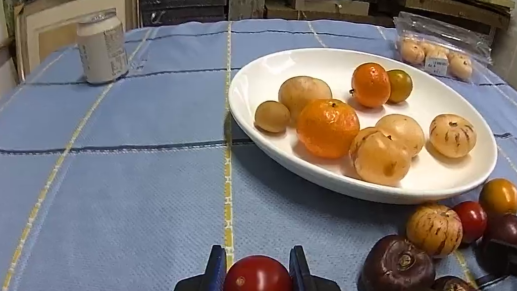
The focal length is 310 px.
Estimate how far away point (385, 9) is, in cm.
118.6
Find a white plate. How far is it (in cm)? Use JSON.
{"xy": [434, 178], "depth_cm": 21.9}
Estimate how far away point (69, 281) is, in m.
0.156
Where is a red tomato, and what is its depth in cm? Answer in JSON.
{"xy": [257, 286], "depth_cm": 10.4}
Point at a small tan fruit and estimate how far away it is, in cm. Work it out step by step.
Position in the image: (271, 116)
Edge pixels: (269, 131), (274, 101)
Span in the image = sqrt((274 - 269)**2 + (131 - 101)**2) = 30 px
Real span ~ 2.5 cm
Depth = focal length * real span / span in the image = 310 * 2.5 / 30 = 25.8 cm
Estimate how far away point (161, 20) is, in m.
1.181
